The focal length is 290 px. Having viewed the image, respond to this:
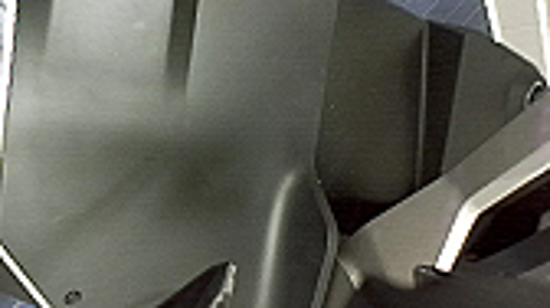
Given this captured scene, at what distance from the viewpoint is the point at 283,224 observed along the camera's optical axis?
24.7 centimetres

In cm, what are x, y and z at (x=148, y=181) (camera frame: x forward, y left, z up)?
(20.4, 8.5, -1.3)

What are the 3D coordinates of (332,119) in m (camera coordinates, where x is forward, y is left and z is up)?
(0.302, -0.063, 0.044)

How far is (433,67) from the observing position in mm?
361

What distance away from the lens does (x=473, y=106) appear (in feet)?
1.180

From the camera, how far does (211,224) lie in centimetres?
22.8

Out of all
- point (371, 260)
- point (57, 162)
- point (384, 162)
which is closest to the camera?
point (57, 162)

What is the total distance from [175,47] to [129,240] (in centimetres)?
13.6

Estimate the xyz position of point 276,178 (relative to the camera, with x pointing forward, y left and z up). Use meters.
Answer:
(0.247, -0.005, -0.013)

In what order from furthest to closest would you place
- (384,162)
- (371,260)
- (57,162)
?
1. (384,162)
2. (371,260)
3. (57,162)

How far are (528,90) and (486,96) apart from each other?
0.093 meters

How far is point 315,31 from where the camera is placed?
24.8 cm

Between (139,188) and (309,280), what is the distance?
0.485ft

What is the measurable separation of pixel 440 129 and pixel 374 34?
0.137 meters

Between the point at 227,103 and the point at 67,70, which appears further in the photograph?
the point at 227,103

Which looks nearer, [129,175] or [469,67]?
[129,175]

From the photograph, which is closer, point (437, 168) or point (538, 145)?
point (538, 145)

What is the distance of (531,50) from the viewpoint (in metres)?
0.773

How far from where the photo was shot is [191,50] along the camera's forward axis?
20.4cm

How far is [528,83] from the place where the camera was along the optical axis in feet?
1.338

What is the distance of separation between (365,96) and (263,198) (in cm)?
17.0

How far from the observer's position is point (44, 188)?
6.98 inches

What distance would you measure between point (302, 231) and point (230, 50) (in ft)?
0.496
